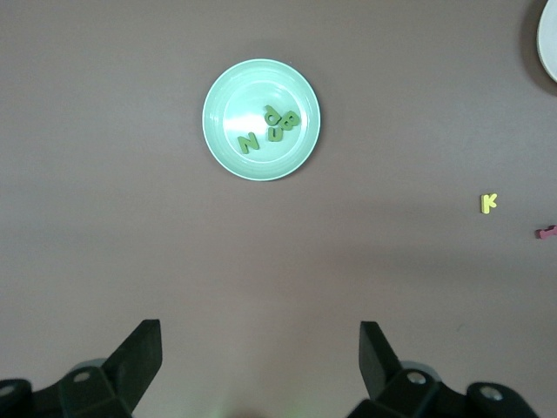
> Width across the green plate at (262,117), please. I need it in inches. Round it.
About 8 inches.
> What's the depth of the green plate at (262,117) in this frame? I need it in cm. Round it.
I'd estimate 59 centimeters.
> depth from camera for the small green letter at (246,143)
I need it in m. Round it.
Maybe 0.59 meters.
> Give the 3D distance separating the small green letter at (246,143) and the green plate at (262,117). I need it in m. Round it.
Roughly 0.05 meters.
